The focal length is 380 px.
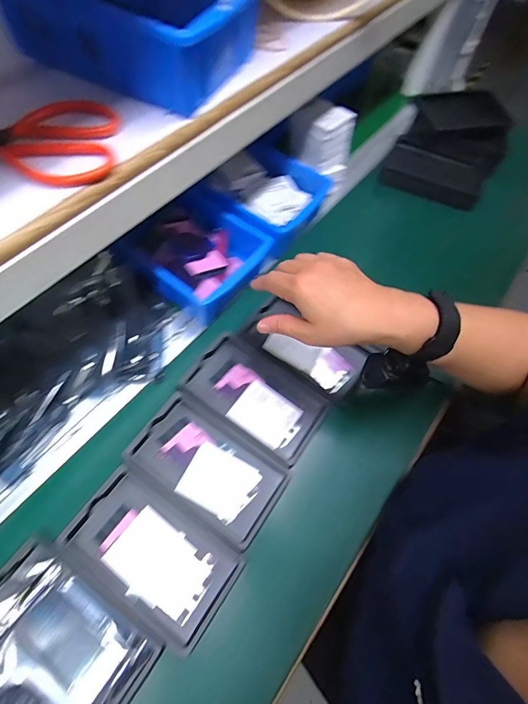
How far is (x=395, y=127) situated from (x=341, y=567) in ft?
2.339

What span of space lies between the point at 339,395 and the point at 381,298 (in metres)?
0.164

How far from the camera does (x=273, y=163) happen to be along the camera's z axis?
0.575 m

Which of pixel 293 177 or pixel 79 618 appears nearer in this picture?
pixel 79 618

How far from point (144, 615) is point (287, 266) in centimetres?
35.0

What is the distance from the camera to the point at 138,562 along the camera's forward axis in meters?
0.367

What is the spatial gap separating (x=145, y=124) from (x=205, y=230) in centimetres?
18.1

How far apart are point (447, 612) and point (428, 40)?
89.4 cm

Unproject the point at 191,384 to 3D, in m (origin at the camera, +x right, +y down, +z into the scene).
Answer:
(-0.084, 0.037, 0.438)

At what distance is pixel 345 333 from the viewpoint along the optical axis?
339 mm

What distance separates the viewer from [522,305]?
3.846ft

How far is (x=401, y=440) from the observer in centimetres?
44.3

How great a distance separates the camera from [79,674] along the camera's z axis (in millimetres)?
321

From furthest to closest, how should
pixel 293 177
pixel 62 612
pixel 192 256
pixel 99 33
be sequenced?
pixel 293 177
pixel 192 256
pixel 62 612
pixel 99 33

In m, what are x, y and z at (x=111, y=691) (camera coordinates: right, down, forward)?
(-0.129, 0.286, 0.322)

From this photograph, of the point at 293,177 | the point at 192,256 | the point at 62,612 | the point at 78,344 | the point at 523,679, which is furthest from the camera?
the point at 293,177

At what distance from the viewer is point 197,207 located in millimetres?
503

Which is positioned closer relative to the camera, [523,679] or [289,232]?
[523,679]

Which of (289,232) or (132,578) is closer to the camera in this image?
(132,578)

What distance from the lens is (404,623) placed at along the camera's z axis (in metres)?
0.253

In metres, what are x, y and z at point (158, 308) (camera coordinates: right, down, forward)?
(-0.138, -0.056, 0.496)

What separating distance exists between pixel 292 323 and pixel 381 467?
0.716ft

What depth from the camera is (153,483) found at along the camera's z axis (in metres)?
0.392
